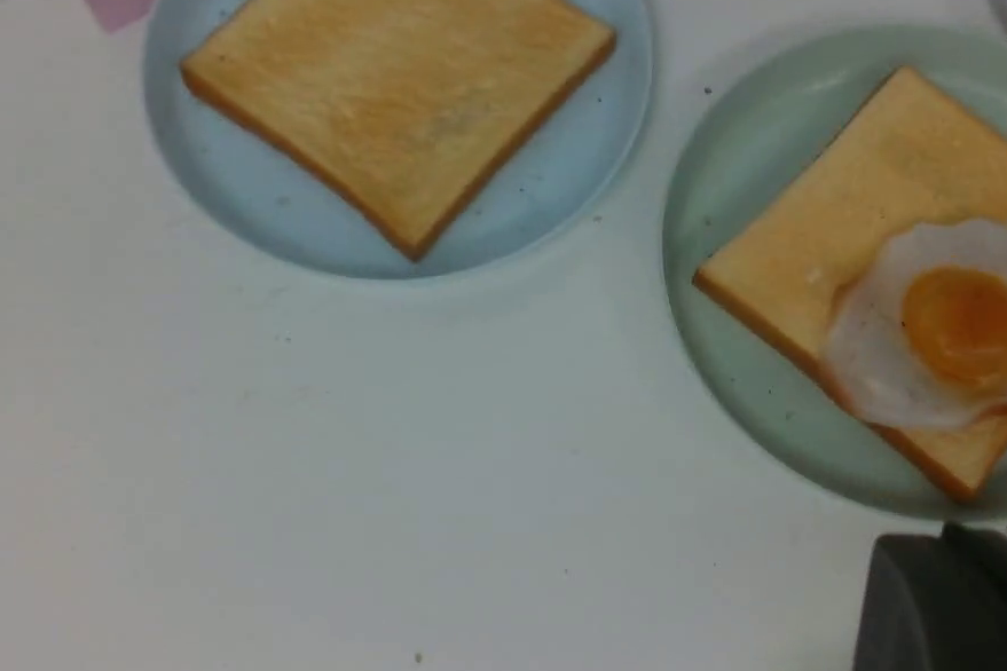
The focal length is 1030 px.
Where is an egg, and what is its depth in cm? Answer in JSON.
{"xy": [949, 324], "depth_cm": 33.4}
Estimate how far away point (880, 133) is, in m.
0.366
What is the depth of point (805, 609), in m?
0.335
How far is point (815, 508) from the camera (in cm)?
34.5
